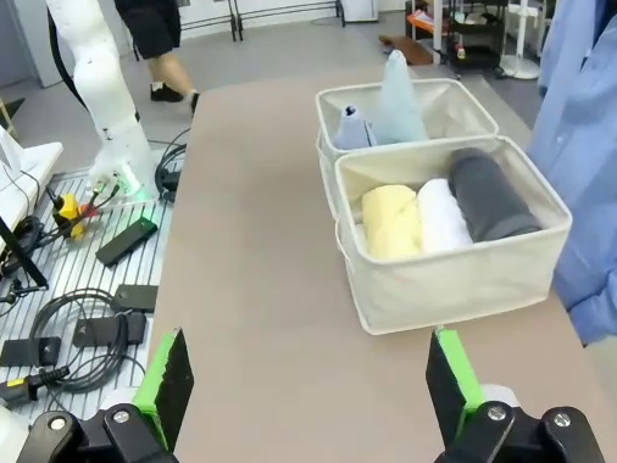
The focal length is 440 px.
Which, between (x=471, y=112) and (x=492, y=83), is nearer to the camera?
(x=471, y=112)

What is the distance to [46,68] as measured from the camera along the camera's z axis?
12.039 ft

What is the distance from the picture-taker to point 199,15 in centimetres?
399.9

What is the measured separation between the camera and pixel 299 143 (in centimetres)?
92.6

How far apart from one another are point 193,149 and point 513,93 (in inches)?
102.65

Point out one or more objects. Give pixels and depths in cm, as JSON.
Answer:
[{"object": "roll bin", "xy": [457, 285], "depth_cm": 51.5}, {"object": "yellow roll", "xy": [393, 222], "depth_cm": 60.5}, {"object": "white roll", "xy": [444, 215], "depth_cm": 60.7}]

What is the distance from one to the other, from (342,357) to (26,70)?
4703 mm

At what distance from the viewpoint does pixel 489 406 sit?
0.095 meters

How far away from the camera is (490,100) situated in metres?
2.698

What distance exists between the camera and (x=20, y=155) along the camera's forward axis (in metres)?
1.163

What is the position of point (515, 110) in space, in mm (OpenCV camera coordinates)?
(1350, -782, 2597)

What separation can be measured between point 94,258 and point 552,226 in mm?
917

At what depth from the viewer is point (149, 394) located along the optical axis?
106mm

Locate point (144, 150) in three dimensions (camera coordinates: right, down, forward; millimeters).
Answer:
(-418, -205, 1063)

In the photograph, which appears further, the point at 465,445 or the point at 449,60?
the point at 449,60

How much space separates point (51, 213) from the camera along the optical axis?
1.037m

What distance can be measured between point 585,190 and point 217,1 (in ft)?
13.795
